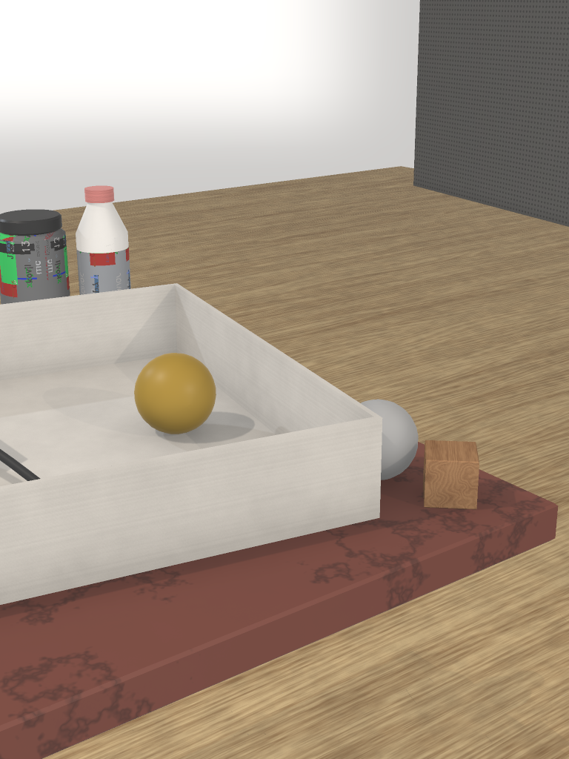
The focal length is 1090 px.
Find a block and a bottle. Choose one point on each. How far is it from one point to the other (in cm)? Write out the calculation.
Block: at (450, 474), depth ~ 76.7 cm
Bottle: at (101, 244), depth ~ 112.5 cm
Gap in the image plane ~ 36.7 cm
Depth gap = 112.5 - 76.7 = 35.8 cm
Straight-line distance = sqrt(gap in the image plane**2 + depth gap**2) = sqrt(36.7**2 + 35.8**2) = 51.3 cm
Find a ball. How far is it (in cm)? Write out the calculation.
Pixel: (175, 393)
Edges: (134, 393), (215, 393)
Span in the image = 215 - 134 = 81 px
True span ~ 6.5 cm
Depth = focal length * true span / span in the image = 1090 * 6.5 / 81 = 87.5 cm
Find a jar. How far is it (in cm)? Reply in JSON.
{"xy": [32, 256], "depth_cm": 111.8}
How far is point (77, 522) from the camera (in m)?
0.663
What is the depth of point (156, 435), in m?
0.899
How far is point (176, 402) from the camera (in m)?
0.864
